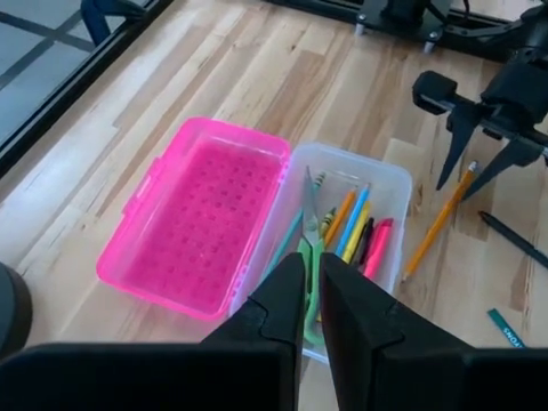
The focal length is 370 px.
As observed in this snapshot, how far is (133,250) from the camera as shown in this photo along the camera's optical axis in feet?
1.264

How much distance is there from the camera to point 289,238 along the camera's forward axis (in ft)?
1.290

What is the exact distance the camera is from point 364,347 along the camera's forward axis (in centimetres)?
6.8

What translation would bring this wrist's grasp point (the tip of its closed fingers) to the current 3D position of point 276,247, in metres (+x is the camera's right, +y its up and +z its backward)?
(-0.009, -0.024, -0.281)

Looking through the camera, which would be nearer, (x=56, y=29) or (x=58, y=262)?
(x=58, y=262)

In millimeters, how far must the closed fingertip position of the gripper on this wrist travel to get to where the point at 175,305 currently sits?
285

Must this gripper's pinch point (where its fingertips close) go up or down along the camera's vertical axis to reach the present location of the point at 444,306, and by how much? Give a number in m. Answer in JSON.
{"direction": "down", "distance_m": 0.082}

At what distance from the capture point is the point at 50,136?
47.4 centimetres

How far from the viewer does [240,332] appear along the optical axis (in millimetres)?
62

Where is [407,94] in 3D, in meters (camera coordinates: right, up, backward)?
(0.190, 0.158, -0.522)

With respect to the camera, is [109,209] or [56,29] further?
[56,29]

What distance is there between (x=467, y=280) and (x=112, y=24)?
62.0 cm

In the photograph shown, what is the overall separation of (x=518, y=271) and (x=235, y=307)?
30.3 cm

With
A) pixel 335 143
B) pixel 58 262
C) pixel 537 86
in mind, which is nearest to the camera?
pixel 537 86

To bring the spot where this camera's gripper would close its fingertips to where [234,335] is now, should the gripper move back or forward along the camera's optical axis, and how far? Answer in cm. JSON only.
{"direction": "back", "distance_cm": 4.8}

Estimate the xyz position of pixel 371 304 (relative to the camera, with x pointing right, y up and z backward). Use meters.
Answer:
(0.019, -0.020, -0.073)

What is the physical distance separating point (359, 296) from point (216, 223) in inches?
13.43

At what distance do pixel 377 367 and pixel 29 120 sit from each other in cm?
52.8

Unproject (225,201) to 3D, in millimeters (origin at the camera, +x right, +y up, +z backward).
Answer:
(-55, 4, -421)

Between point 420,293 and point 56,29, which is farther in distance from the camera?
point 56,29

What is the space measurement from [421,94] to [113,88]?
16.01 inches

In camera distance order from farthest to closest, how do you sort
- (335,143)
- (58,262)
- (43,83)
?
(43,83) > (335,143) > (58,262)

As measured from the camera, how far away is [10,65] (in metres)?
1.874

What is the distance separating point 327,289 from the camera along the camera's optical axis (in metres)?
0.092

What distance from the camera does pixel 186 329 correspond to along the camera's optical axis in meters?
0.355

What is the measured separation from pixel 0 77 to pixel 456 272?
87.48 inches

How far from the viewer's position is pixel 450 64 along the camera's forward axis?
55.7 cm
